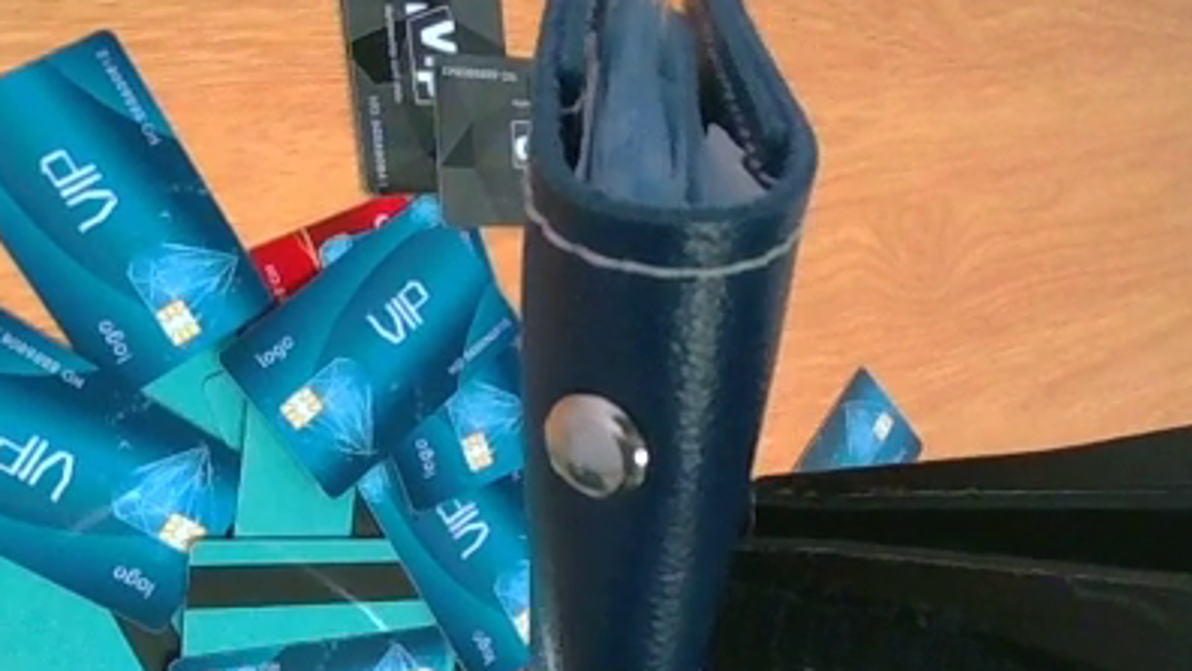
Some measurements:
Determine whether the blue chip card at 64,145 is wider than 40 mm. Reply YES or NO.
YES
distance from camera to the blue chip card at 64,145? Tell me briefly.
About 306 mm.
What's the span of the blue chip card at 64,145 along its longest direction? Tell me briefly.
Roughly 84 mm at its longest.
